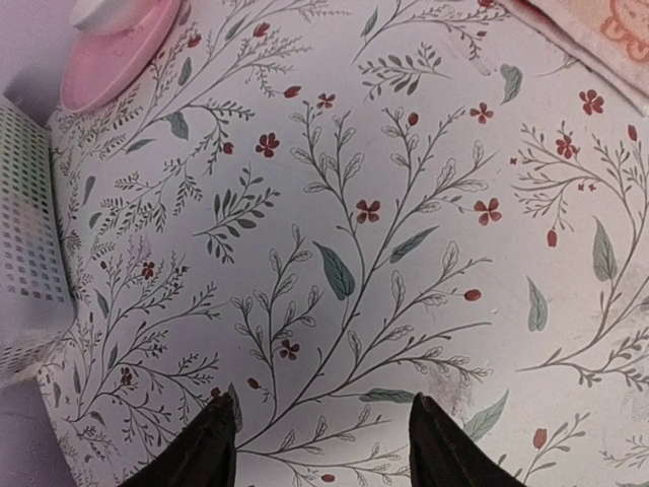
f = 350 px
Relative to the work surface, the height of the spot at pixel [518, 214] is 0.0 cm.
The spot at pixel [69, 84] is 2.2 cm above the work surface.
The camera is 17.3 cm above the work surface.
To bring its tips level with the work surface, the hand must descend 7.9 cm.
